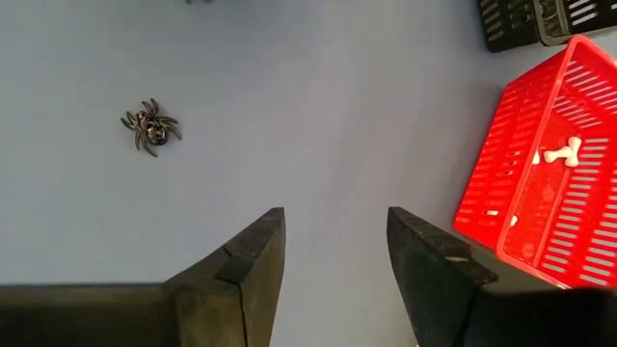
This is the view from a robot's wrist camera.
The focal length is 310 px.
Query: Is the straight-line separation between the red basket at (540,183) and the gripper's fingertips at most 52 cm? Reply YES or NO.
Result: YES
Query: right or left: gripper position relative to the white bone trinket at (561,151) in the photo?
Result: Left
